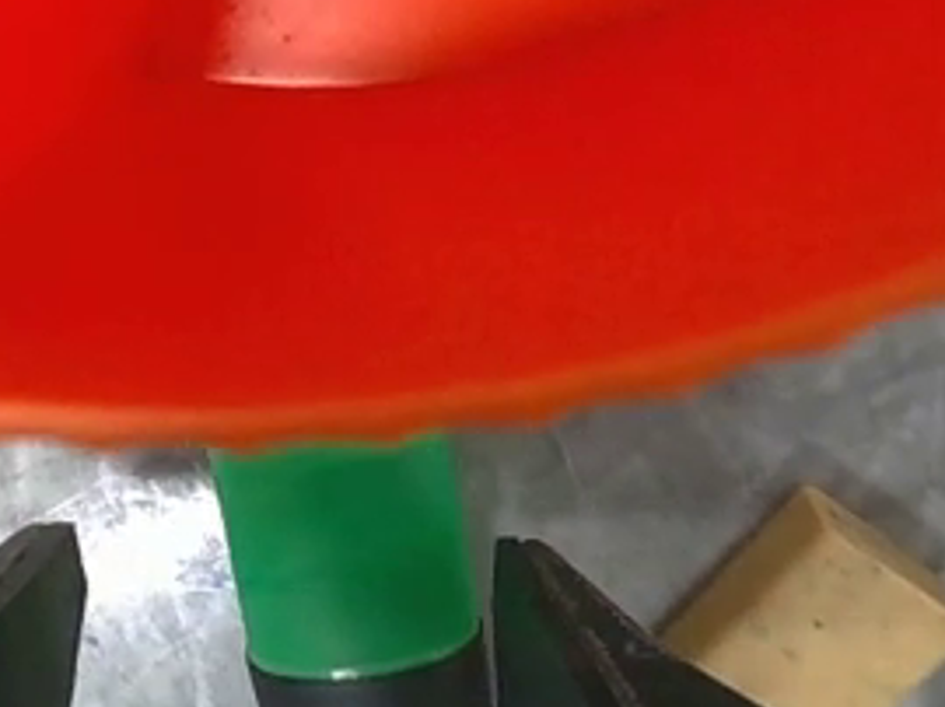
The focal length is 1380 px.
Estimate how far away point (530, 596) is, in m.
0.121
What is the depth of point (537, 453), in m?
0.159
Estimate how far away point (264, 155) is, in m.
0.092
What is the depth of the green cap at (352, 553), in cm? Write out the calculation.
Actual span ≈ 2.6 cm
Edges: (236, 574), (467, 534)
Span in pixels = √((467 − 236)² + (574 − 534)²) = 234 px
Depth = focal length × actual span / span in pixels = 1380 × 2.6 / 234 = 15.3 cm
